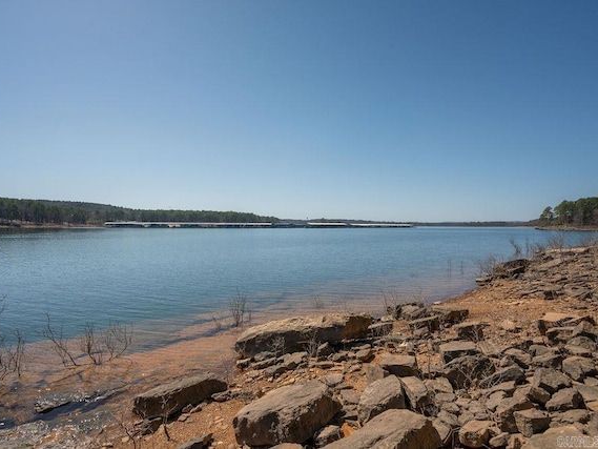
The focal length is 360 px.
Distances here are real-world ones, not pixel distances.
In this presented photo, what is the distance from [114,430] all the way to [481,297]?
17.1 m

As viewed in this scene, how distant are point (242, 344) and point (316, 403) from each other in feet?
19.0

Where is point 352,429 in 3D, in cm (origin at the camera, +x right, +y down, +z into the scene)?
(81, 311, 552)

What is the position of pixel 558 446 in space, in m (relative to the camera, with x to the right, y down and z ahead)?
(2.85, 2.44, 4.09)

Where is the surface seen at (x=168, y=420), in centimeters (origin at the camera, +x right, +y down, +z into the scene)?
(-270, 405, 742)

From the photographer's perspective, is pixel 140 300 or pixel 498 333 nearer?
pixel 498 333

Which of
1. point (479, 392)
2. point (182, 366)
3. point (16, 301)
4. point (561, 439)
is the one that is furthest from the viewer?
point (16, 301)

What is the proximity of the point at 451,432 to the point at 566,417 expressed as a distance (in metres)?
1.50

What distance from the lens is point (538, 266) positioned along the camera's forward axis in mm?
23501

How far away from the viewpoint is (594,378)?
19.8 feet

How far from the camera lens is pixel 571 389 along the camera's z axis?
211 inches

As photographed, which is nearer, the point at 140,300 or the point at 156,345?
the point at 156,345

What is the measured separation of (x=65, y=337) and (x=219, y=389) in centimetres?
912

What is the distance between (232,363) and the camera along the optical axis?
36.1 feet

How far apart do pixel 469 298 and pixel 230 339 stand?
41.0ft

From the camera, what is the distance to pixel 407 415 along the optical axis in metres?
4.70

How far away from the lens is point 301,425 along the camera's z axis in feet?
17.4

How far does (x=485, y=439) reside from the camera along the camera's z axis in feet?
15.4

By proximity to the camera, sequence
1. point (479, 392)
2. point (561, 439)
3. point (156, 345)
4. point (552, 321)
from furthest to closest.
point (156, 345)
point (552, 321)
point (479, 392)
point (561, 439)

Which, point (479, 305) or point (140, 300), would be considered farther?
point (140, 300)

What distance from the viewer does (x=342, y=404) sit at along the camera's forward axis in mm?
6323

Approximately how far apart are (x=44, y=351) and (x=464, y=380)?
1308cm

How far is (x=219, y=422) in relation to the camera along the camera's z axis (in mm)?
6839
